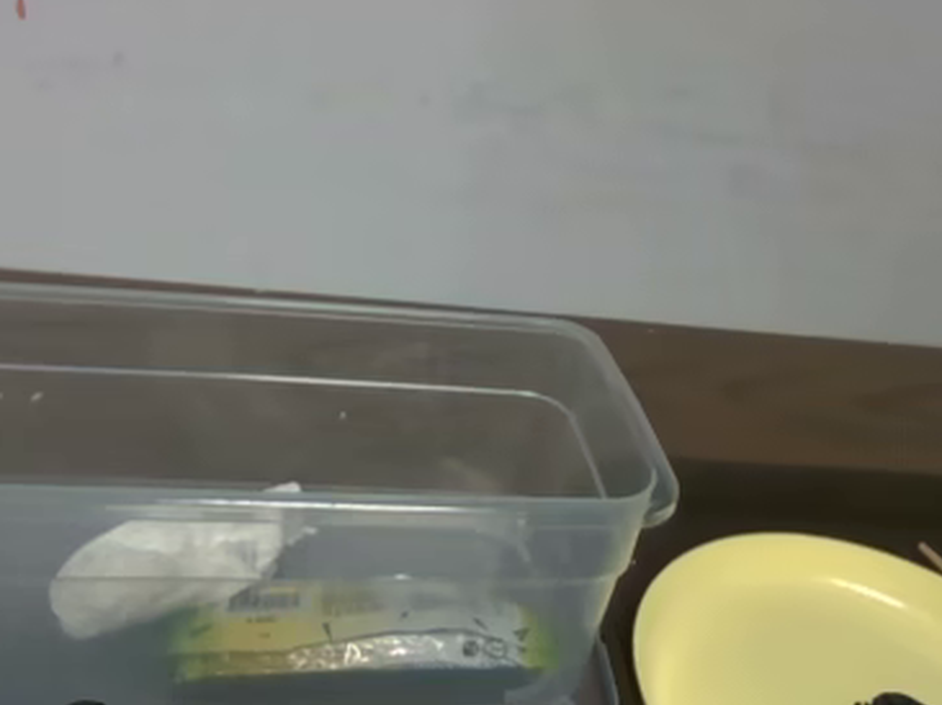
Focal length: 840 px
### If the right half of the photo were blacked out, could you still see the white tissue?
yes

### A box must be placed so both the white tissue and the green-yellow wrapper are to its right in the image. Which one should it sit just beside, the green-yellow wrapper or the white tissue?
the white tissue

